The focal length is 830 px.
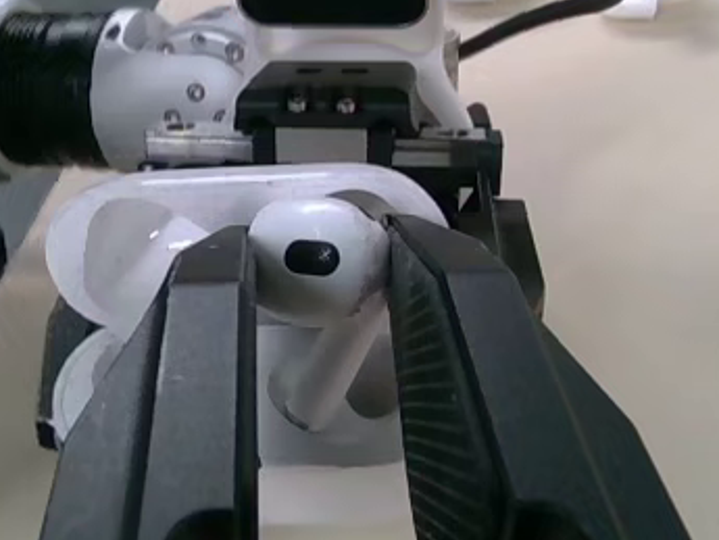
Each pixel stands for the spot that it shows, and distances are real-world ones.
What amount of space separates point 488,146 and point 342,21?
4.0cm

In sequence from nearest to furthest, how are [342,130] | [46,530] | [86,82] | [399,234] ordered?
[46,530], [399,234], [342,130], [86,82]

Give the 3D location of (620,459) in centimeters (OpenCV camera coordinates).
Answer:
(2.0, 1.4, 6.8)

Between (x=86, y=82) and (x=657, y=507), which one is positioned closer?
(x=657, y=507)

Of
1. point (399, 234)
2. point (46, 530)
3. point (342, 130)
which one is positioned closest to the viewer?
point (46, 530)

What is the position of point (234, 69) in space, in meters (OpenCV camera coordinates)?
(-0.038, -0.061, 0.243)

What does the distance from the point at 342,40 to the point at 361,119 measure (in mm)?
25

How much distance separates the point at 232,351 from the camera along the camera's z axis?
7.1 centimetres

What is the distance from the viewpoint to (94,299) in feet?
0.383

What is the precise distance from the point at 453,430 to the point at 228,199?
2.16 inches

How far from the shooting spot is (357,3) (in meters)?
0.167

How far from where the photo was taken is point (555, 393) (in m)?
0.070

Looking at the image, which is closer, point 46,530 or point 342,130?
point 46,530

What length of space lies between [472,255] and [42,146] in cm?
21.1

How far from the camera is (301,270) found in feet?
0.330

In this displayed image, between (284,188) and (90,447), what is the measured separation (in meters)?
0.055

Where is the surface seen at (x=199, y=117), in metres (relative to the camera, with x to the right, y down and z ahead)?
(-0.049, -0.046, 0.244)

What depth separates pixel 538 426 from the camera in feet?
0.222

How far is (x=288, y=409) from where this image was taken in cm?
11.6

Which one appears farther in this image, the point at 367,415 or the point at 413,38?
the point at 413,38

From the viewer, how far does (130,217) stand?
11.6 cm

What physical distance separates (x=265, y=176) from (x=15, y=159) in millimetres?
184

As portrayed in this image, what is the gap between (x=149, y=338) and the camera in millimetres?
72
